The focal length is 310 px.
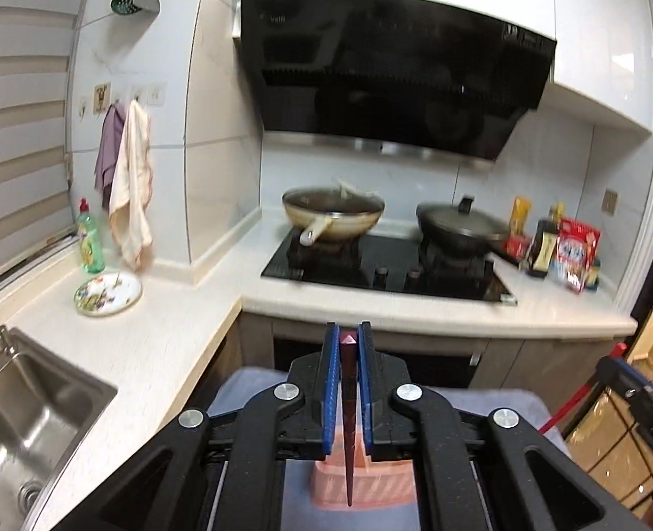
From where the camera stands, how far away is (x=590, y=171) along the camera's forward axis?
99.3 cm

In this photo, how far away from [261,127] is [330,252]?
0.580 metres

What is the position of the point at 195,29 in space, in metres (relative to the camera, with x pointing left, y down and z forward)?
(0.312, -0.528, 0.517)

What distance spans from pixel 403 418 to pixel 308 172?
3.995 ft

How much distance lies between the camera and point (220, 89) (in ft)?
2.401

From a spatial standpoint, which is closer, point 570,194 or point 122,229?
point 122,229

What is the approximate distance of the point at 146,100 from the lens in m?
0.592

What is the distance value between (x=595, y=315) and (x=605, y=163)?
0.687 m

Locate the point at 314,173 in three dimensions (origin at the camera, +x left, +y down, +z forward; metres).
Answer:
(0.049, -0.365, 1.212)

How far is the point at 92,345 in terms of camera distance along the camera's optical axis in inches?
20.31

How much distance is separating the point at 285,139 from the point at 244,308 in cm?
71.7

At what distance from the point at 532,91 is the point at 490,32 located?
22.2cm

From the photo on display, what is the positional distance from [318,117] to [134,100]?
2.069ft

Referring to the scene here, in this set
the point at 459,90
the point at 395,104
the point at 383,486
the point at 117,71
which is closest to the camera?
the point at 383,486

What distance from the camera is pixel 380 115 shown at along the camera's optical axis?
3.176 ft

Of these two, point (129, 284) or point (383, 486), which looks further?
point (129, 284)

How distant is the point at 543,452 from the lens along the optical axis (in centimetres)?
4.4

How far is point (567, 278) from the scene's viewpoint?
2.979 ft

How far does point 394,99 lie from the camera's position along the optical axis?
0.906 meters

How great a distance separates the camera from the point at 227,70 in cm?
73.6

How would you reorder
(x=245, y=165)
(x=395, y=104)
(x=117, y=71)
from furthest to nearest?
1. (x=245, y=165)
2. (x=395, y=104)
3. (x=117, y=71)

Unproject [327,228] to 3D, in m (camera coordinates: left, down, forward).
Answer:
(-0.003, -0.104, 0.869)

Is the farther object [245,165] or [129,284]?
[245,165]
